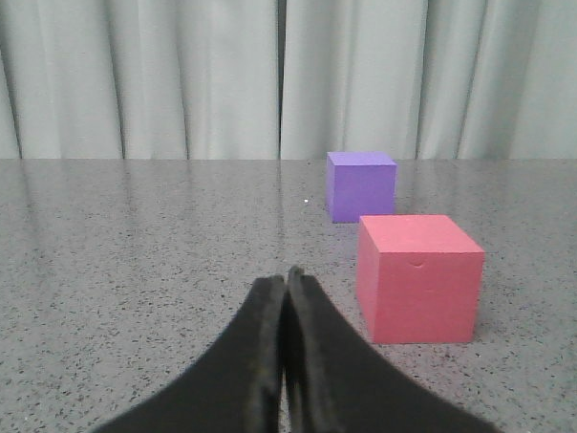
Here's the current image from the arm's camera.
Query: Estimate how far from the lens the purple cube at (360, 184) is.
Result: About 462mm from the camera.
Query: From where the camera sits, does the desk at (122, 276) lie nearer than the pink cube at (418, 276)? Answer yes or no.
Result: No.
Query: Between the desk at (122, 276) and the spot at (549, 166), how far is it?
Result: approx 620mm
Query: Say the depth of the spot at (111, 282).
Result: Estimated at 356mm.
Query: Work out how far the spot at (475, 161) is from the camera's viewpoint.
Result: Around 723mm.
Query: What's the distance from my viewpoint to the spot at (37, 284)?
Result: About 353mm.
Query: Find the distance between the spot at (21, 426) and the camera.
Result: The spot at (21, 426) sits about 226mm away.
